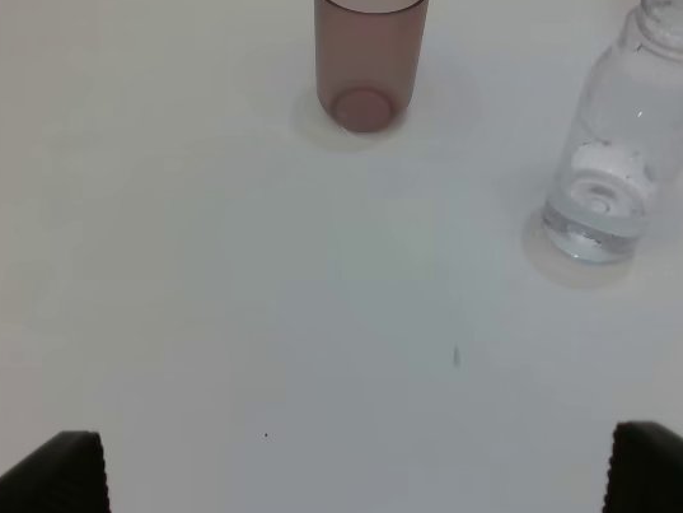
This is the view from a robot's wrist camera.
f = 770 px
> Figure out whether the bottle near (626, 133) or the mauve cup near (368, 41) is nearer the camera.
the bottle
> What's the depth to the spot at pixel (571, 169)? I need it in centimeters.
Somewhere near 43.6 cm.
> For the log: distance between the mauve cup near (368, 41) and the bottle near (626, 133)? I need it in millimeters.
That's roughly 158 mm.
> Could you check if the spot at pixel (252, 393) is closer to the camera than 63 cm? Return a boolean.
true
